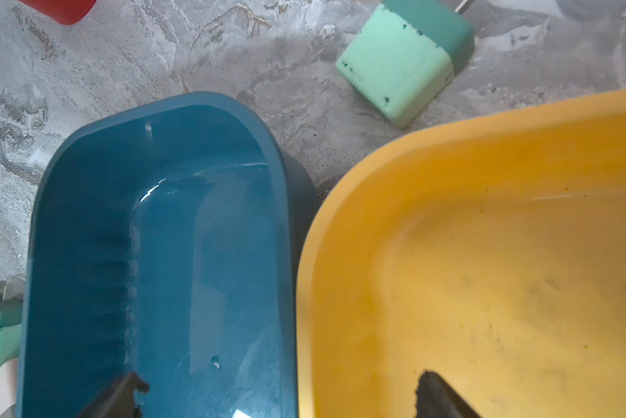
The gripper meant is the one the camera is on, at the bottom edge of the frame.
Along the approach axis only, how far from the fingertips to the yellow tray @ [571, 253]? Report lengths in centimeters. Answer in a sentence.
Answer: Along the tool axis, the yellow tray @ [571, 253] sits beyond the tool tip by 5.3cm.
